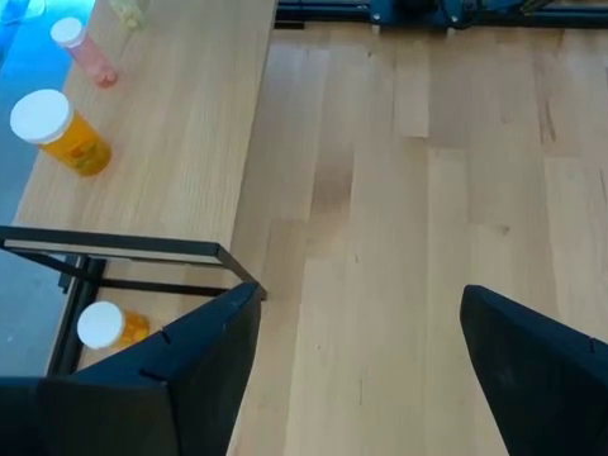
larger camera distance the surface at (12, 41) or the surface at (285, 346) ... The surface at (12, 41)
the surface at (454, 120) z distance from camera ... 53 cm
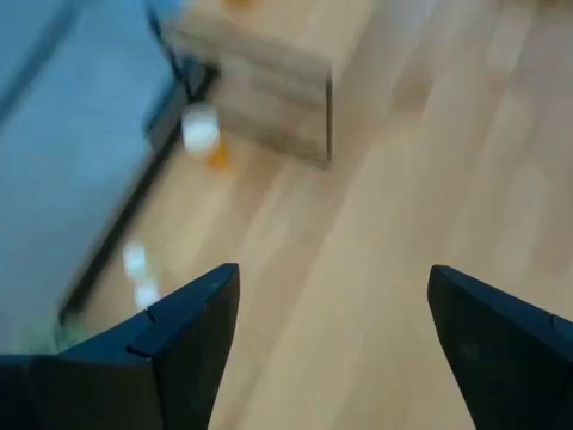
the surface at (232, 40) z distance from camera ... 41 cm
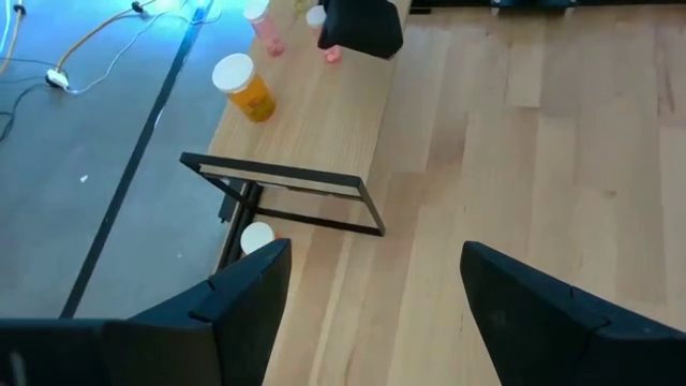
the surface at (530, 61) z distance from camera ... 52 cm
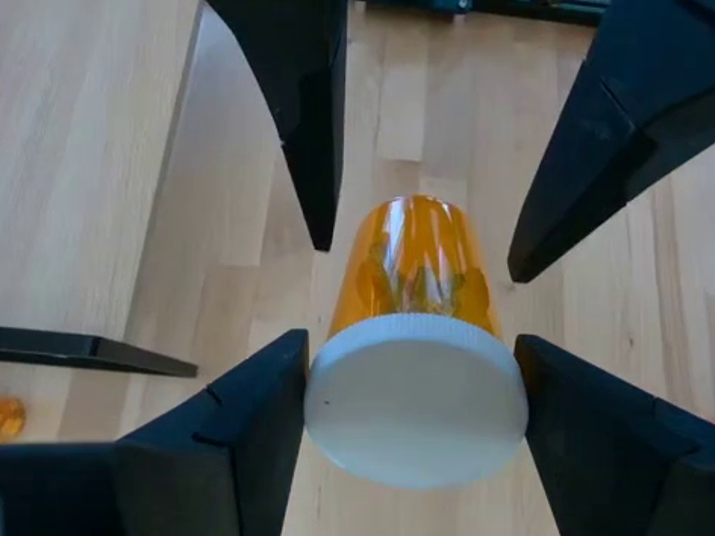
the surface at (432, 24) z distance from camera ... 53 cm
